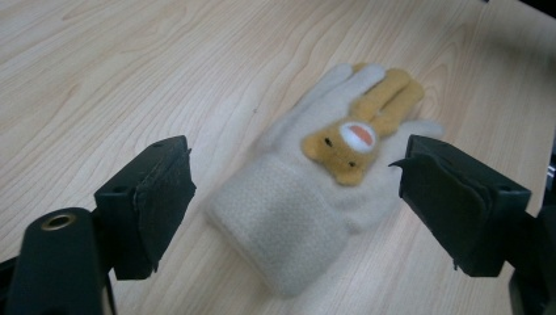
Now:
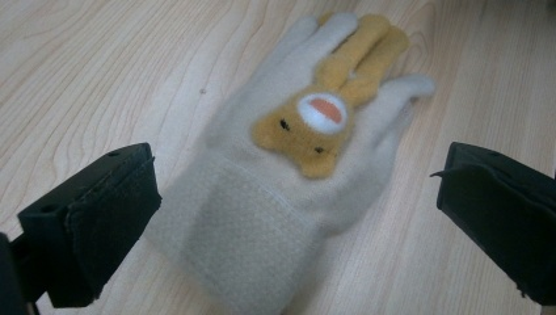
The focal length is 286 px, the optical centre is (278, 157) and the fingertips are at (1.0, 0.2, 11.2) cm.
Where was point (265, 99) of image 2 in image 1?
[312, 121]
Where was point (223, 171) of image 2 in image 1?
[278, 170]
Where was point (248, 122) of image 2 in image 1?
[299, 137]
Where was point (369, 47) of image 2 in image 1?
[393, 94]
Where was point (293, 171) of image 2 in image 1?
[329, 178]
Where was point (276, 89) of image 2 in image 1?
[320, 116]
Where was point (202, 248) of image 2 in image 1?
[258, 225]
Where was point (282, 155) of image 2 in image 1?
[322, 165]
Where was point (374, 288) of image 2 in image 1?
[381, 287]
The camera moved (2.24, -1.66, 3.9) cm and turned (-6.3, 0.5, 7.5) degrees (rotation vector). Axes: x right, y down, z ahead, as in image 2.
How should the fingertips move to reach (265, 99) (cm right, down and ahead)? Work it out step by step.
Match in image 1: (312, 121)
Lens distortion: small
Without the rotation = (312, 121) rotated by (6.3, -0.5, -7.5) degrees = (303, 85)
Shift in x = 303 − 265 = 38 px
Pixels from centre = 303 − 278 = 25 px
Depth = (focal length × move right − pixels from centre × move ahead) / shift = (286 × 2.24 − 25 × 3.9) / 38 = (640.64 − 97.5) / 38 = 543.14 / 38 = 14.3 cm
Right of the camera = (x − centre x) × depth / focal length = (265 − 278) × 14.3 / 286 = -0.7 cm
Down from the camera = (y − centre y) × depth / focal length = (99 − 157) × 14.3 / 286 = -2.9 cm
Offset = (right, down, depth) − fingertips = (-0.7, -2.9, 14.3) − (1.0, 0.2, 11.2) = (-1.7, -3.1, 3.1) cm
Between the fingers? no
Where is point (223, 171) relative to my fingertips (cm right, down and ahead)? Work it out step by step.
Match in image 1: (278, 170)
Lens distortion: small
Without the rotation = (278, 170) rotated by (6.3, -0.5, -7.5) degrees = (275, 139)
Shift in x = 275 − 223 = 52 px
Pixels from centre = 275 − 278 = -3 px
Depth = (focal length × move right − pixels from centre × move ahead) / shift = (286 × 2.24 − (-3) × 3.9) / 52 = (640.64 − (-11.7)) / 52 = 652.34 / 52 = 12.5 cm
Right of the camera = (x − centre x) × depth / focal length = (223 − 278) × 12.5 / 286 = -2.4 cm
Down from the camera = (y − centre y) × depth / focal length = (171 − 157) × 12.5 / 286 = 0.6 cm
Offset = (right, down, depth) − fingertips = (-2.4, 0.6, 12.5) − (1.0, 0.2, 11.2) = (-3.4, 0.4, 1.3) cm
Between the fingers? maybe
